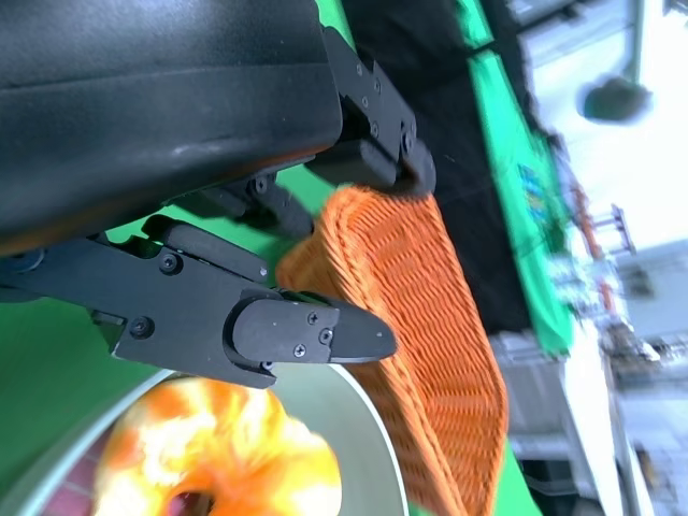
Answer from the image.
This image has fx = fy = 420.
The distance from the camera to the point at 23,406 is 18.1cm.
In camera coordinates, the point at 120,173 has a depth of 6.1cm.
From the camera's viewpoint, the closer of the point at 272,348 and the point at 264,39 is the point at 264,39.
